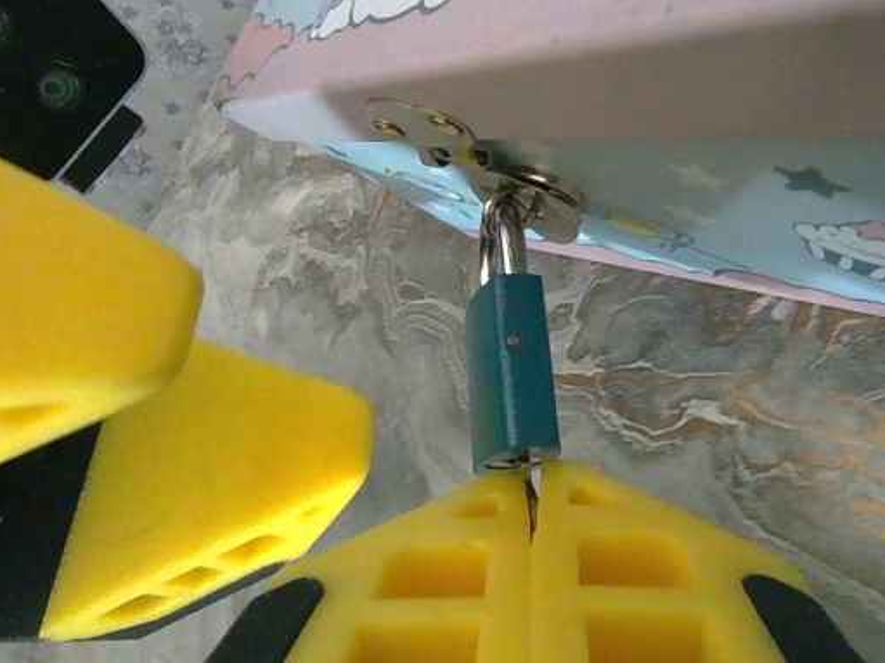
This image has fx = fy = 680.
The physical length of the padlock @ (515, 430) comes to roughly 3.9 cm.
The distance from the camera to the padlock @ (515, 430) is 8.5 cm.
